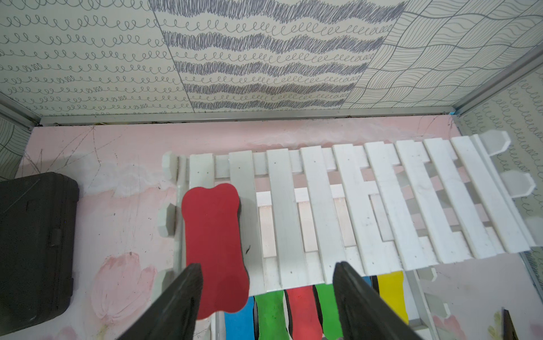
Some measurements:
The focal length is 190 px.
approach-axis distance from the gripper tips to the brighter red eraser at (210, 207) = 1.5 inches
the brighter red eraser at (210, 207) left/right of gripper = left
